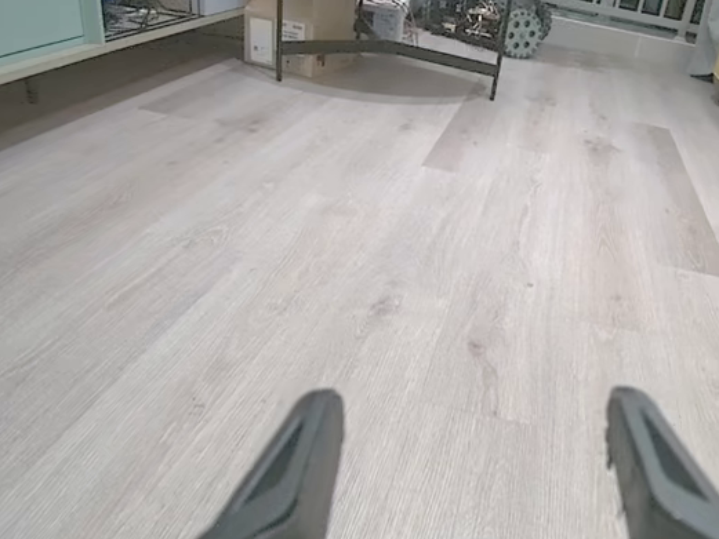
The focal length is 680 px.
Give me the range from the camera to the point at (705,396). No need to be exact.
93 cm

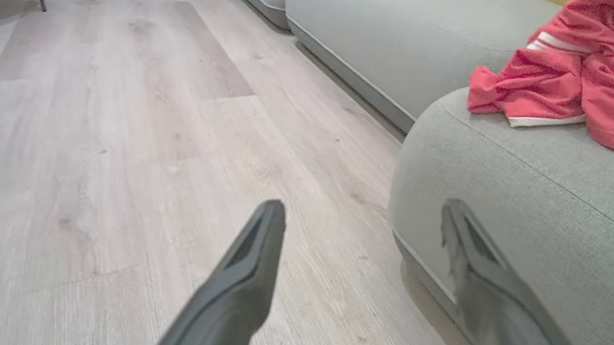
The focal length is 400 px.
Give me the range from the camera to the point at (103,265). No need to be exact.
75 cm

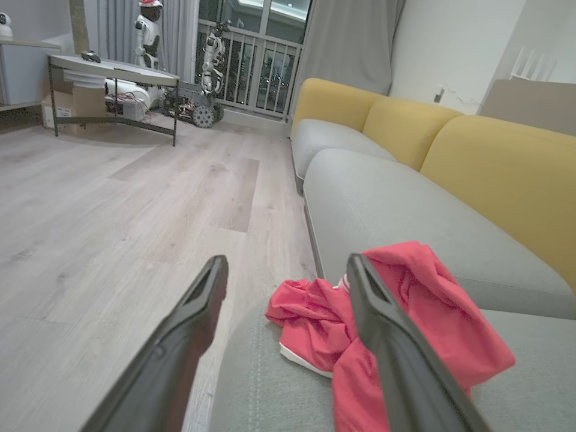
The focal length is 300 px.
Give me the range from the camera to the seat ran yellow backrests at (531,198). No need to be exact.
95 cm

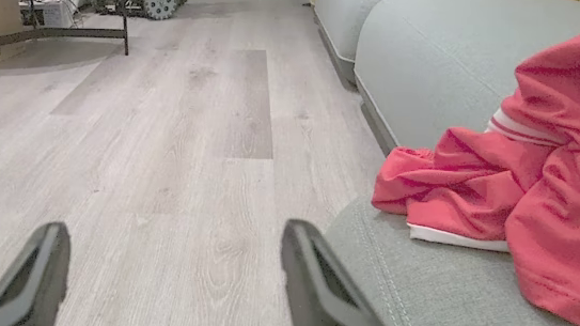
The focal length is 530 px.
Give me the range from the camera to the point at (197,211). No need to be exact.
117 cm

